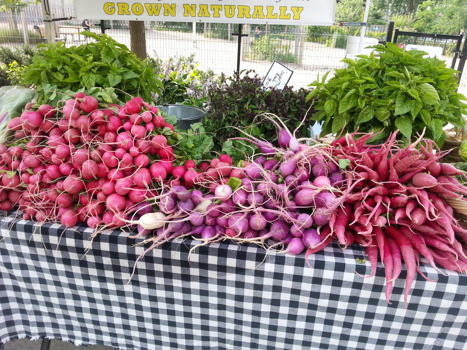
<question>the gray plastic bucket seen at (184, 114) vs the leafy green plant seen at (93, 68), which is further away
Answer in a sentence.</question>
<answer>As for the gray plastic bucket seen at (184, 114) and the leafy green plant seen at (93, 68), the farther away is the gray plastic bucket.</answer>
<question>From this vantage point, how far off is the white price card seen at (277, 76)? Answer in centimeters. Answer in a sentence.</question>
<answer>The white price card seen at (277, 76) appears at a camera distance of 191.8 centimeters.</answer>
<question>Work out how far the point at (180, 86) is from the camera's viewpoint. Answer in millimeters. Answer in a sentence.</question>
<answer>Looking through the camera, the point at (180, 86) is about 2509 millimeters away.</answer>
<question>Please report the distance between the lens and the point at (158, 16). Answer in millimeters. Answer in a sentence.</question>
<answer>In this image, the depth of the point at (158, 16) is roughly 2892 millimeters.</answer>
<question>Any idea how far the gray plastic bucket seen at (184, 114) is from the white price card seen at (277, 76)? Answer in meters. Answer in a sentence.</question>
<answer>Measured point to point, the gray plastic bucket seen at (184, 114) and the white price card seen at (277, 76) are 0.531 meters apart.</answer>
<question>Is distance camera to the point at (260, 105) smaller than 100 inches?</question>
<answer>Yes</answer>
